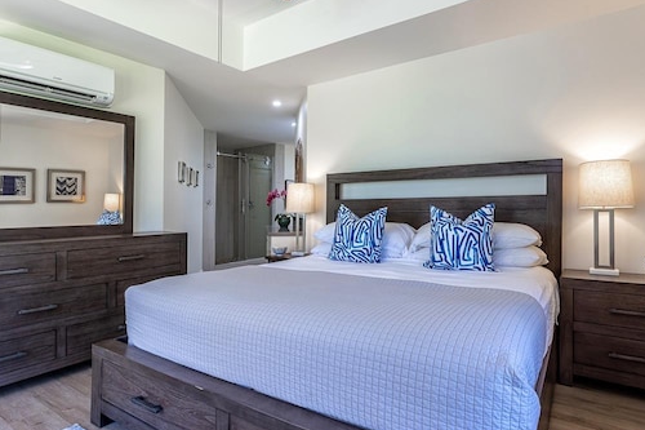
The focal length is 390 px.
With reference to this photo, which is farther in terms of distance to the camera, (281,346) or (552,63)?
(552,63)

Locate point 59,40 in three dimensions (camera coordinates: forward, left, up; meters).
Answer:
(2.92, 1.96, 1.30)

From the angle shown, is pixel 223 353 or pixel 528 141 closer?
pixel 223 353

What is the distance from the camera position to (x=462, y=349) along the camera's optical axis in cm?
109

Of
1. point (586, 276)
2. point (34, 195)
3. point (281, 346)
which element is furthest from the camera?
point (34, 195)

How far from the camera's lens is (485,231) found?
2.45m

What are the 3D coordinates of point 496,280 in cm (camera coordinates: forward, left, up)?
(203, -91, -34)

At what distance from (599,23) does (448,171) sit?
140cm

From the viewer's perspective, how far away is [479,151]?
3109 millimetres

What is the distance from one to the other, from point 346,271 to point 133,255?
1.67 meters

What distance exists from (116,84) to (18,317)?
1.95 m

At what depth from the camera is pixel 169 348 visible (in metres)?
1.72

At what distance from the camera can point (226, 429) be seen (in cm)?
141

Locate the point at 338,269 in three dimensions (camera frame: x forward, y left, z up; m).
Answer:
(2.49, -0.11, -0.35)

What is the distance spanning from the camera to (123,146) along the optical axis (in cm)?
334

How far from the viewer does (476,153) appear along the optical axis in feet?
10.2

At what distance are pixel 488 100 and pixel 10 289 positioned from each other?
139 inches

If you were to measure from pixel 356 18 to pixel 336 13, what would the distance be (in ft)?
0.68

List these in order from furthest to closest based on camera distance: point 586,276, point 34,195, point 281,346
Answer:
1. point 34,195
2. point 586,276
3. point 281,346

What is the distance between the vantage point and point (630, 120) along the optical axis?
2540mm

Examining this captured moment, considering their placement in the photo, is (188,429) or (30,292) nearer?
(188,429)

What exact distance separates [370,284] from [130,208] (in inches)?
94.9

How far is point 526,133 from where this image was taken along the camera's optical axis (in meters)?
2.91
